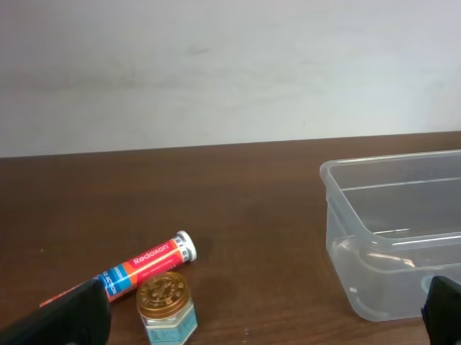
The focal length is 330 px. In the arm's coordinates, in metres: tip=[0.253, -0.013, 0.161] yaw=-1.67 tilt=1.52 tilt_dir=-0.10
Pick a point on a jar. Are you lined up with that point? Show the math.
Jar: pixel (166, 306)
Going straight down, the gripper lands: below the image
Gap right in the image ≈ -0.077 m
Gap up in the image ≈ 0.099 m
Image right, in the arm's axes = (cos(yaw), sin(yaw)) = (cos(-1.67), sin(-1.67)) = (-0.099, -0.995)
Image up, in the arm's axes = (-sin(yaw), cos(yaw)) = (0.995, -0.099)
Move = gap right × image right + gap up × image up = -0.077 × (-0.099, -0.995) + 0.099 × (0.995, -0.099) = (0.106, 0.067) m
Goal = tip + move = (0.253, -0.013) + (0.106, 0.067) = (0.359, 0.054) m
Distance to move = √(0.106² + 0.067²) = 0.125 m
Lined up (within 0.02 m)? 0.125 ≥ 0.02, so no
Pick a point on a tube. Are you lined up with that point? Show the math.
Tube: pixel (143, 264)
Going straight down, the gripper lands: below the image
Gap right in the image ≈ -0.122 m
Gap up in the image ≈ 0.165 m
Image right, in the arm's axes = (cos(yaw), sin(yaw)) = (cos(-1.67), sin(-1.67)) = (-0.099, -0.995)
Image up, in the arm's axes = (-sin(yaw), cos(yaw)) = (0.995, -0.099)
Move = gap right × image right + gap up × image up = -0.122 × (-0.099, -0.995) + 0.165 × (0.995, -0.099) = (0.176, 0.105) m
Goal = tip + move = (0.253, -0.013) + (0.176, 0.105) = (0.429, 0.092) m
Distance to move = √(0.176² + 0.105²) = 0.205 m
Lined up (within 0.02 m)? 0.205 ≥ 0.02, so no
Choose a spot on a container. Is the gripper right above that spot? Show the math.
Container: pixel (431, 161)
Going straight down, the gripper lands: below the image
Gap right in the image ≈ 0.168 m
Gap up in the image ≈ 0.243 m
Image right, in the arm's axes = (cos(yaw), sin(yaw)) = (cos(-1.67), sin(-1.67)) = (-0.099, -0.995)
Image up, in the arm's axes = (-sin(yaw), cos(yaw)) = (0.995, -0.099)
Move = gap right × image right + gap up × image up = 0.168 × (-0.099, -0.995) + 0.243 × (0.995, -0.099) = (0.225, -0.191) m
Goal = tip + move = (0.253, -0.013) + (0.225, -0.191) = (0.478, -0.204) m
Distance to move = √(0.225² + (-0.191)²) = 0.295 m
Lined up (within 0.02 m)? 0.295 ≥ 0.02, so no
